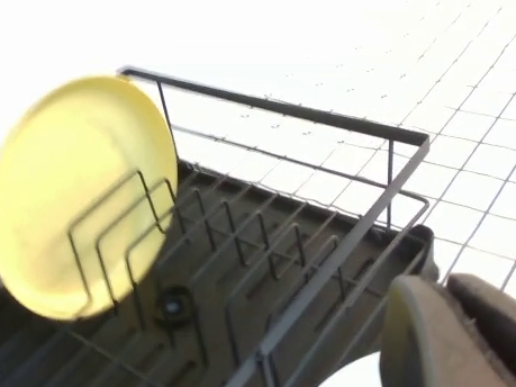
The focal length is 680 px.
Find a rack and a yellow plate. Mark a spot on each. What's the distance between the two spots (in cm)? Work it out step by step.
Rack: pixel (260, 297), depth ≈ 53.2 cm
Yellow plate: pixel (96, 131), depth ≈ 54.1 cm
Difference across the image ≈ 18.3 cm
Depth difference = 54.1 - 53.2 = 0.9 cm
Total distance = sqrt(difference across the image^2 + depth difference^2) = sqrt(18.3^2 + 0.9^2) = 18.3 cm
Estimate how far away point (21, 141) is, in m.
0.488
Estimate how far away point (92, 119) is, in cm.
53.7
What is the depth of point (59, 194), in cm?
52.2
